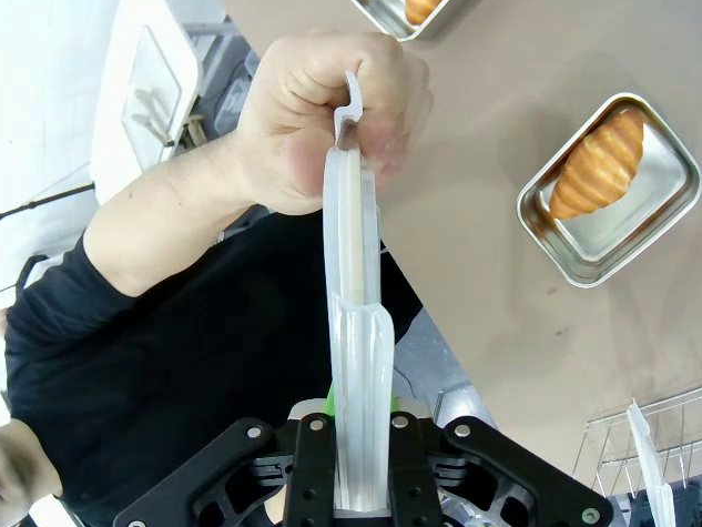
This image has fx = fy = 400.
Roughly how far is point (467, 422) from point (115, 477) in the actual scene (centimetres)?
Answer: 47.6 centimetres
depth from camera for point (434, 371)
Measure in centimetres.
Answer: 181.9 centimetres
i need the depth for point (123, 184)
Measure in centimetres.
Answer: 125.6 centimetres
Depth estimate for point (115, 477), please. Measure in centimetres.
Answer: 38.1 centimetres
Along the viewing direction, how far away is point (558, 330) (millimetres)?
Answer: 461 millimetres
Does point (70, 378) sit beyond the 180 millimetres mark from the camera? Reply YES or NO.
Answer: YES
